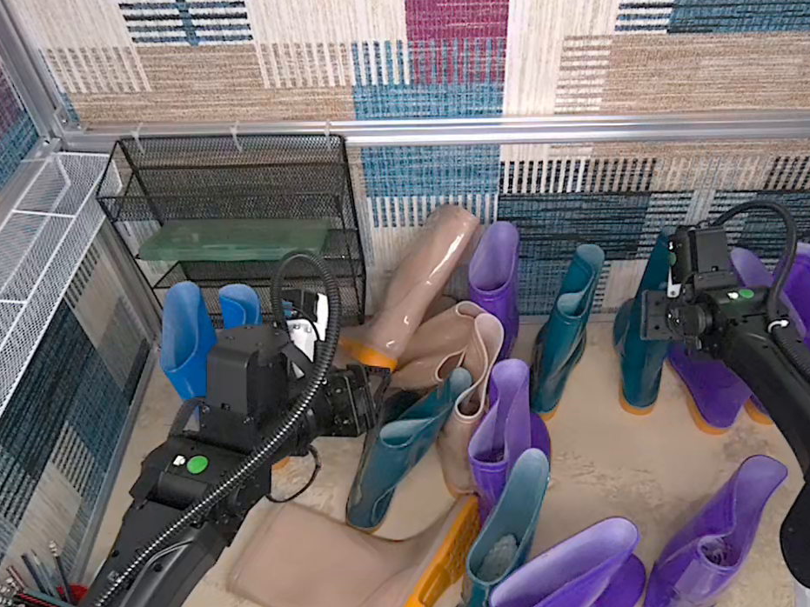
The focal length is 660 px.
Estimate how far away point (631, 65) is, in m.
0.909
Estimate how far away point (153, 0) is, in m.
0.826
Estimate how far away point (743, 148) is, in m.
1.011
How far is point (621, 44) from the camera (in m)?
0.885
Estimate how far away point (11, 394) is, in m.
0.699
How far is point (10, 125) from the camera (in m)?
0.873
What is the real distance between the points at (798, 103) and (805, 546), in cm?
70.3
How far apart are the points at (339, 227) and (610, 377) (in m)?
0.528
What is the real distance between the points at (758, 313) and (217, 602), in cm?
76.5
